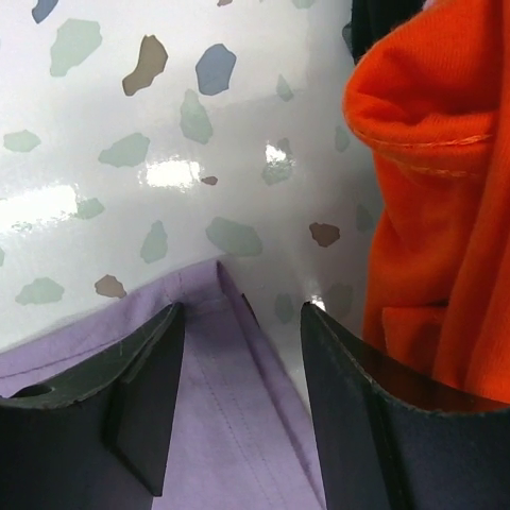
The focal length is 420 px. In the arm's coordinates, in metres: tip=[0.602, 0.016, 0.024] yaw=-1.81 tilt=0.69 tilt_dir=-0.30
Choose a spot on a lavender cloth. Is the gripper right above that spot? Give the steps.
Lavender cloth: pixel (243, 445)
Where the gripper would land: (240, 308)
Error right in the image ≈ 0.002 m
Error up in the image ≈ -0.059 m
Image right, in the arm's axes = (cos(yaw), sin(yaw)) = (cos(-1.81), sin(-1.81)) = (-0.237, -0.972)
Image up, in the arm's axes = (-sin(yaw), cos(yaw)) = (0.972, -0.237)
Move = error right × image right + error up × image up = 0.002 × (-0.237, -0.972) + (-0.059) × (0.972, -0.237) = (-0.058, 0.012) m
Goal = tip + move = (0.602, 0.016) + (-0.058, 0.012) = (0.544, 0.028) m
Distance to move = √((-0.058)² + 0.012²) = 0.059 m
Lined up (within 0.02 m)? 0.059 ≥ 0.02, so no
